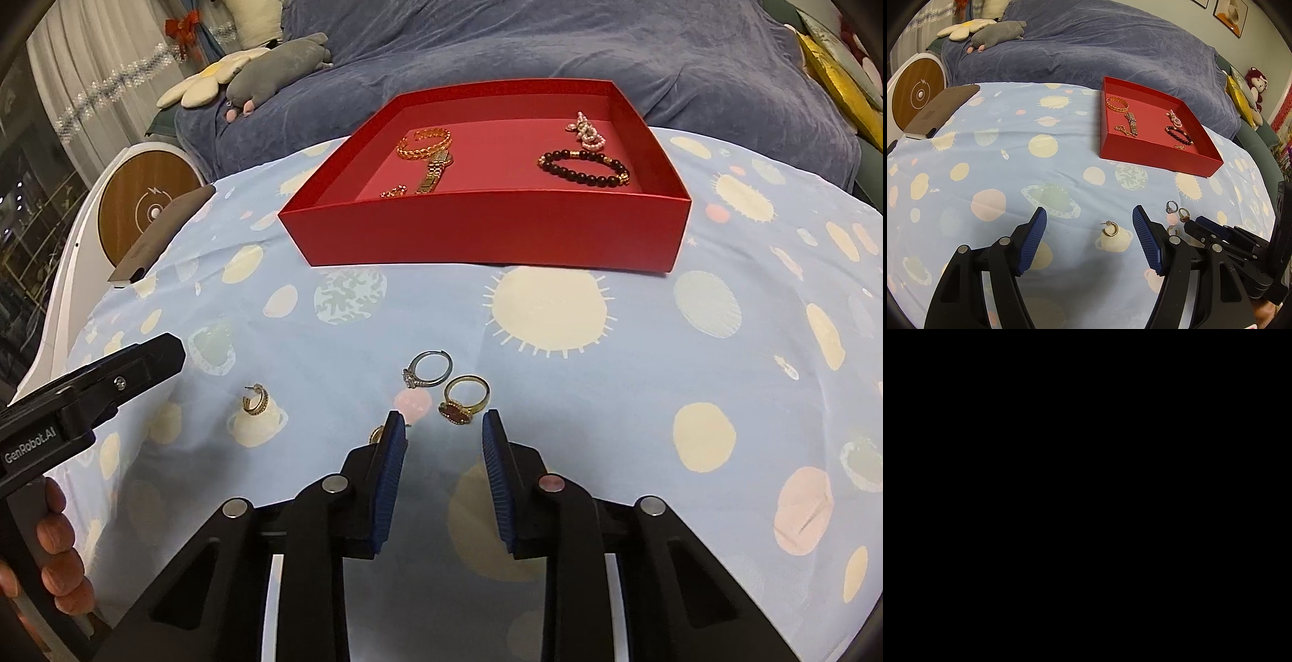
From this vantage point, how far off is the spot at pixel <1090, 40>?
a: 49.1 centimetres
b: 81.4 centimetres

b

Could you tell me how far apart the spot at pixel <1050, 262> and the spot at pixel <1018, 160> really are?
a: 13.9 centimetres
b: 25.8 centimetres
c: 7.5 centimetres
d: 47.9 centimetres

a

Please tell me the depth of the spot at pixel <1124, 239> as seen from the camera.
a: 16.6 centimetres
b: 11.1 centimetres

a

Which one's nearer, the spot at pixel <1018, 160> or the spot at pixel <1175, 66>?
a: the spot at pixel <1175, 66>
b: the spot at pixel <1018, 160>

b

